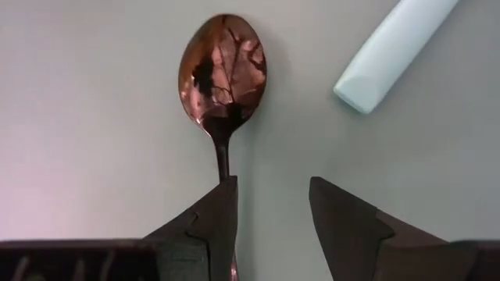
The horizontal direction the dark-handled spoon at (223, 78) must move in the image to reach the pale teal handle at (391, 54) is right.
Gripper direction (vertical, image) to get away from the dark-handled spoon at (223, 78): down.
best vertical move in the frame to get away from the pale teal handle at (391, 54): down
